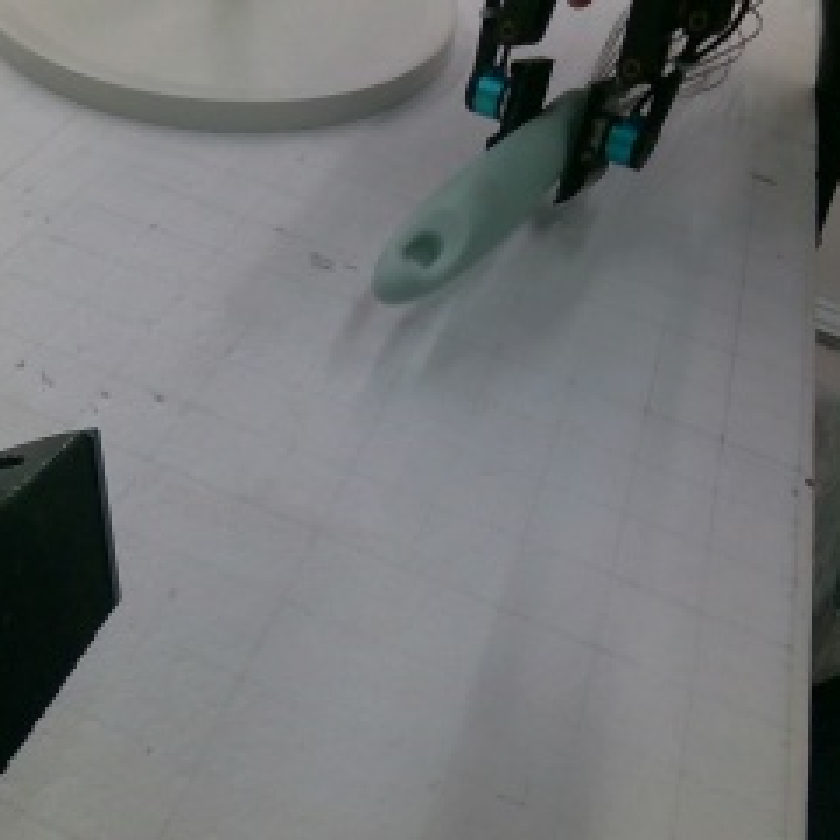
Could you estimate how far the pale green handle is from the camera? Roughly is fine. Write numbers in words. twenty-four centimetres
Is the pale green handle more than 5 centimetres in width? no
